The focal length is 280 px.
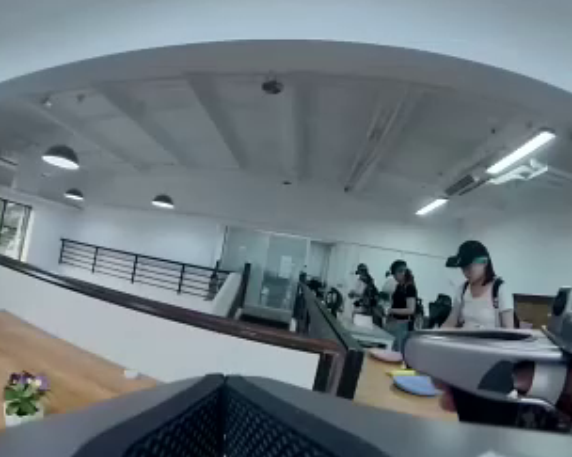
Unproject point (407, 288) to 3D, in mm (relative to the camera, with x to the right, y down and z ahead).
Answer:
(1339, 642, 3070)

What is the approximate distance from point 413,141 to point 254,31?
3979mm

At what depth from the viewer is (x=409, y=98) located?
3276 millimetres

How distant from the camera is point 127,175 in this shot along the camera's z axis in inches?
252.10

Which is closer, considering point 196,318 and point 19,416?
point 19,416

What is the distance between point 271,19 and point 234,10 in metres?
0.20

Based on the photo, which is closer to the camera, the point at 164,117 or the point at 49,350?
the point at 49,350

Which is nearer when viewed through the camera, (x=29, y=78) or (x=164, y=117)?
(x=29, y=78)

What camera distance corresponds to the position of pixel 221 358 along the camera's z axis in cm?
84.5

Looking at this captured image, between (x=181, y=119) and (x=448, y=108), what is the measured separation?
4.08m

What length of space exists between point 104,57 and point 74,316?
128.7 cm

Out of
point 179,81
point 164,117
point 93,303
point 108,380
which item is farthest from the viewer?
point 164,117

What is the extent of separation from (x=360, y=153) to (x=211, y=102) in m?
2.69

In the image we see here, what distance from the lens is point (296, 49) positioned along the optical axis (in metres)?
1.12

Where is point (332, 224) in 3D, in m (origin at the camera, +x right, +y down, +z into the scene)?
(1.054, -0.088, 6.589)

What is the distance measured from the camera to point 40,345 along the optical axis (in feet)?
2.47

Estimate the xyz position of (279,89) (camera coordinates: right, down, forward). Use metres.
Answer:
(-0.026, -1.279, 2.500)

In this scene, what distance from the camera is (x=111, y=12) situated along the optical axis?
3.951ft

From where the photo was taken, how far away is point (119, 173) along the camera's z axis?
637.4cm

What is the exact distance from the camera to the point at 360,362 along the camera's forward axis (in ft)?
3.03

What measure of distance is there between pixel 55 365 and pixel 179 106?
4414mm

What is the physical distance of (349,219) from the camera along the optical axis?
6625mm

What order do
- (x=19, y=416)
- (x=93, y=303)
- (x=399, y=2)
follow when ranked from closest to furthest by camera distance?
(x=19, y=416) < (x=93, y=303) < (x=399, y=2)
